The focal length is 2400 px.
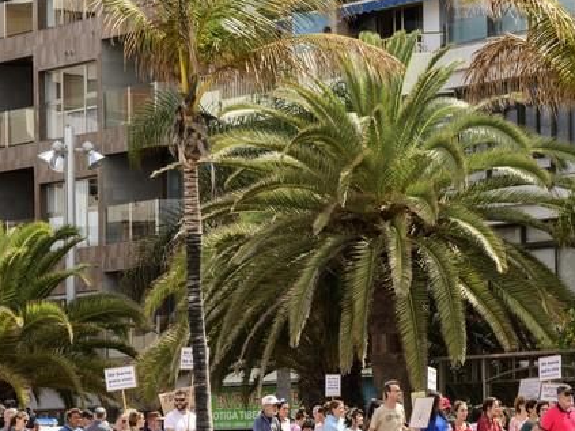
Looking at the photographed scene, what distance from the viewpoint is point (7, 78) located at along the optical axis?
65807mm

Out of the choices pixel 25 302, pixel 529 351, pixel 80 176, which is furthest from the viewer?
pixel 80 176

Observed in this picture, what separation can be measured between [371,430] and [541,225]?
423 inches

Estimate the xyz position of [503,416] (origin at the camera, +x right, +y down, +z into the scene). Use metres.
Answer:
(2.96, 2.75, 32.77)

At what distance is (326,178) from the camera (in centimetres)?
3878

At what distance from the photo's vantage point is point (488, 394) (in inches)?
1546

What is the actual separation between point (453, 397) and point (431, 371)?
264 inches

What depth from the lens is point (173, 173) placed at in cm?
6064

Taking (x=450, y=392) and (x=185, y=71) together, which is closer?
(x=185, y=71)

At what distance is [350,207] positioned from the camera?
3899cm

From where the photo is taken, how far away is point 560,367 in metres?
32.2

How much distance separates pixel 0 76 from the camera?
6569cm

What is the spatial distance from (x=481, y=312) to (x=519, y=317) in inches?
33.0

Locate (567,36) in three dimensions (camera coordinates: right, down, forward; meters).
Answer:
(3.34, -2.14, 28.58)

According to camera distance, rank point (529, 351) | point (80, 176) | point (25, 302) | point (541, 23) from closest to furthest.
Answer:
point (541, 23) → point (529, 351) → point (25, 302) → point (80, 176)

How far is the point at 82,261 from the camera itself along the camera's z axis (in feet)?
198

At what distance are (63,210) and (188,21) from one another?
3314 cm

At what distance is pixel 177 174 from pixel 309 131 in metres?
22.9

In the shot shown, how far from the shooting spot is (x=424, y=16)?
52.4 meters

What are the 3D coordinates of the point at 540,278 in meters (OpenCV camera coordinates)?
(4.14, 1.02, 39.18)

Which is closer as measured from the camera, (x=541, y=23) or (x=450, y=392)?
(x=541, y=23)

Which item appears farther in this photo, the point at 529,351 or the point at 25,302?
the point at 25,302

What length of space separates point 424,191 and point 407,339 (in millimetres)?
2403
